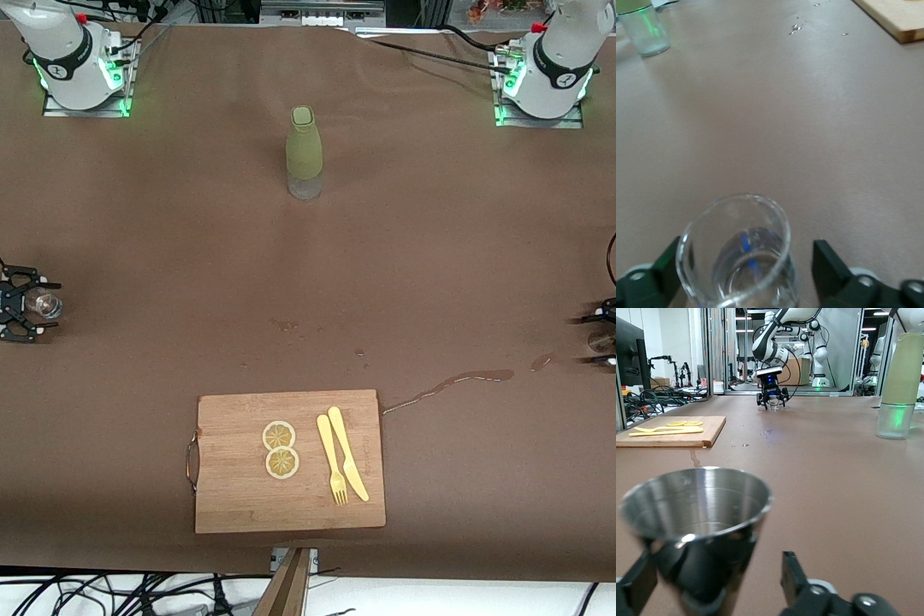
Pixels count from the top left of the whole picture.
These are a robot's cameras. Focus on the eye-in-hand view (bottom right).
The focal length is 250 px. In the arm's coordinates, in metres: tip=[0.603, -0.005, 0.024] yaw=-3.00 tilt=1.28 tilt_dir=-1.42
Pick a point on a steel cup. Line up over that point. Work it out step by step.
Steel cup: at (696, 520)
Spot straight below the gripper: (720, 558)
Error right in the picture ≈ -0.014 m
Error up in the picture ≈ 0.007 m
Picture right, in the arm's axes = (cos(yaw), sin(yaw)) = (cos(-3.00), sin(-3.00)) = (-0.990, -0.141)
Picture up, in the arm's axes = (-sin(yaw), cos(yaw)) = (0.141, -0.990)
Move = error right × picture right + error up × picture up = -0.014 × (-0.990, -0.141) + 0.007 × (0.141, -0.990) = (0.015, -0.005) m
Goal = tip + move = (0.603, -0.005) + (0.015, -0.005) = (0.618, -0.010) m
Length of the move = √(0.015² + (-0.005)²) = 0.016 m
Already lined up (within 0.02 m)? 0.016 < 0.02, so yes
